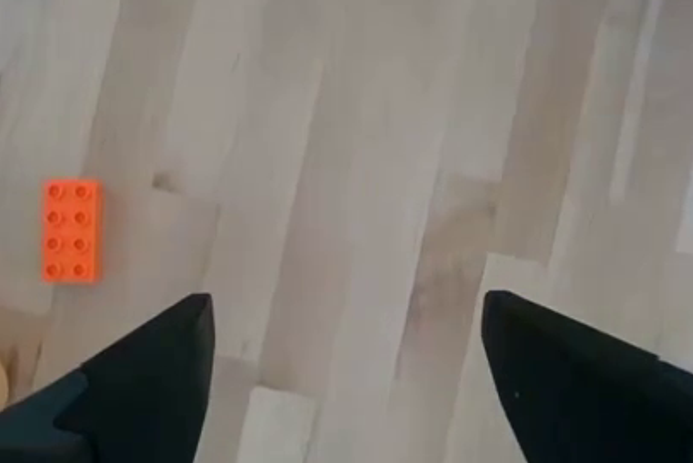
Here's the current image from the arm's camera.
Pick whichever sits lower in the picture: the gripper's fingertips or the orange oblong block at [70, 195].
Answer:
the gripper's fingertips
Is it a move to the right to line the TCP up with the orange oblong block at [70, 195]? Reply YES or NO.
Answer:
NO
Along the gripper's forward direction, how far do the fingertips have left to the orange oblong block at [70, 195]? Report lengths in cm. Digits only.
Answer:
23.3
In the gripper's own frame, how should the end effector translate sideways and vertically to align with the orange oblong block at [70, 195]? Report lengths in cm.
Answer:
left 14.8 and down 4.4
